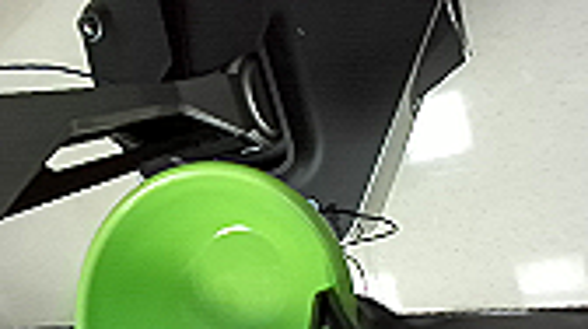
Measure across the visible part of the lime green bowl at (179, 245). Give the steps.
Real span ≈ 12.7 cm
Edge pixels: (89, 245), (337, 245)
Span in the image = 337 − 89 = 248 px
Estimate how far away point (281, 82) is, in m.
0.43
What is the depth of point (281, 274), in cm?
17.6
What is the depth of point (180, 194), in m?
0.17
